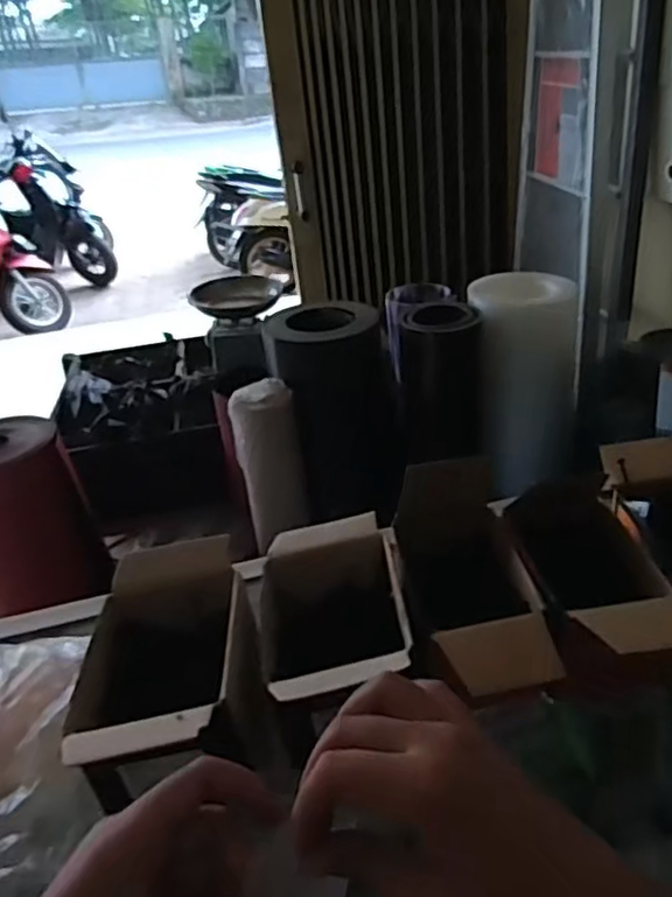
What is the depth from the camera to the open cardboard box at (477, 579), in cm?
49.8
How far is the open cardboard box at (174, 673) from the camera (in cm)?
46.3
